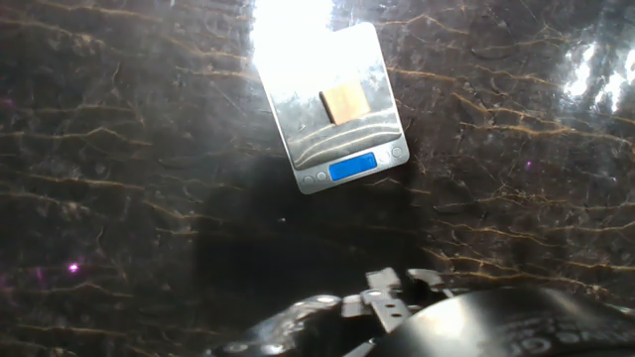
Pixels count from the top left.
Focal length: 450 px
Need depth of the scale at (324, 77) from the camera. Tell me briefly.
Its depth is about 15.3 inches.

For a 2.9 inches opening, is the scale at (324, 77) narrow enough? Reply YES or NO.
NO

